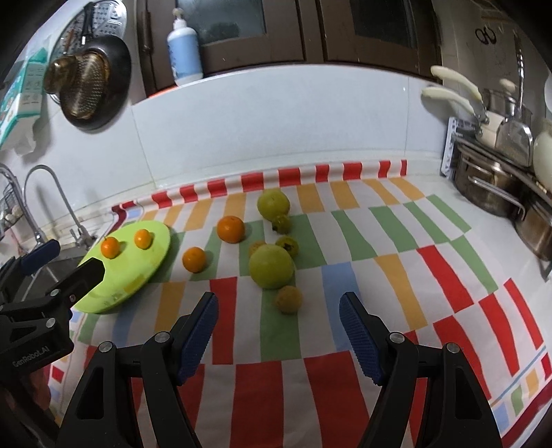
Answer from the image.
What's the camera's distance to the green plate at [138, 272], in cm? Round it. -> Roughly 27 cm
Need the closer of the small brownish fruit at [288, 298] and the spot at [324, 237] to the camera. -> The small brownish fruit at [288, 298]
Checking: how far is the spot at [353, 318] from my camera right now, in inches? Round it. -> Roughly 4 in
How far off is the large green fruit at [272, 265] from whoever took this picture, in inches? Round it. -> Roughly 9 in
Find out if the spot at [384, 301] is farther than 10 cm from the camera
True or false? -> True
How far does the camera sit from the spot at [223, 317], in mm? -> Roughly 211 mm
